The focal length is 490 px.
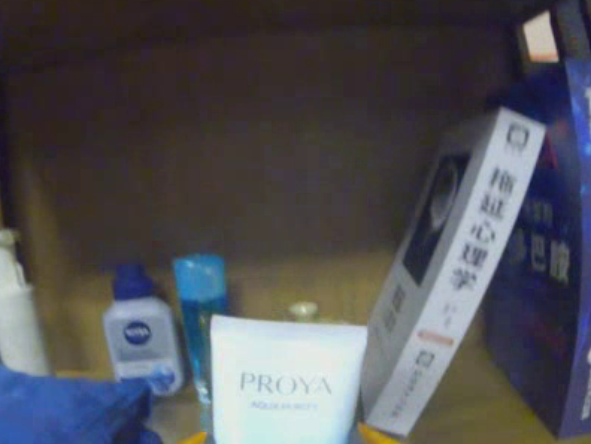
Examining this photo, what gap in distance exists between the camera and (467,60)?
0.442 m

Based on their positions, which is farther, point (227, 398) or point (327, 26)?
point (327, 26)

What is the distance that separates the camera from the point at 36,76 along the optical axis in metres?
0.431

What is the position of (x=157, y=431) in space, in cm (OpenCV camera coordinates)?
(-10.6, 18.3, 33.3)

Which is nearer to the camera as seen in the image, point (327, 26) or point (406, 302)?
point (406, 302)

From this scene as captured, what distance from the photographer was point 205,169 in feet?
1.456

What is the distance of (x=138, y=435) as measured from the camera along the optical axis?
0.912ft

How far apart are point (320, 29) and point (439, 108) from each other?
0.143 meters

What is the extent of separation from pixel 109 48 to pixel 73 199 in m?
0.171

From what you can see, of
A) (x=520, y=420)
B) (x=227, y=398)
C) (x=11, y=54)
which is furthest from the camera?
(x=11, y=54)

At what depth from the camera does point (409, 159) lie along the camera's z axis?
1.468ft

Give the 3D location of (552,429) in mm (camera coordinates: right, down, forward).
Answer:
(175, 157, 268)

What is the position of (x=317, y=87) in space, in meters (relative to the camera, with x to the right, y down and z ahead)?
(0.021, -0.144, 0.441)

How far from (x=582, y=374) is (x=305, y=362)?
0.726 feet

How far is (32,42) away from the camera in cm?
35.1

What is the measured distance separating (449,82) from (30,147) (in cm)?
42.1

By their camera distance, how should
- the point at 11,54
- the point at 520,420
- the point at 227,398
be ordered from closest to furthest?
the point at 227,398
the point at 520,420
the point at 11,54

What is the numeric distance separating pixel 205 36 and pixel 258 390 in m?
0.403

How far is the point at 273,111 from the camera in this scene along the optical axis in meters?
0.441

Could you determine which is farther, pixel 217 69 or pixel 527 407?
pixel 217 69

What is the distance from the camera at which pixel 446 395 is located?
0.357m

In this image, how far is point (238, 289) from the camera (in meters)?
0.451

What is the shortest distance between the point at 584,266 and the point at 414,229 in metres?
0.186
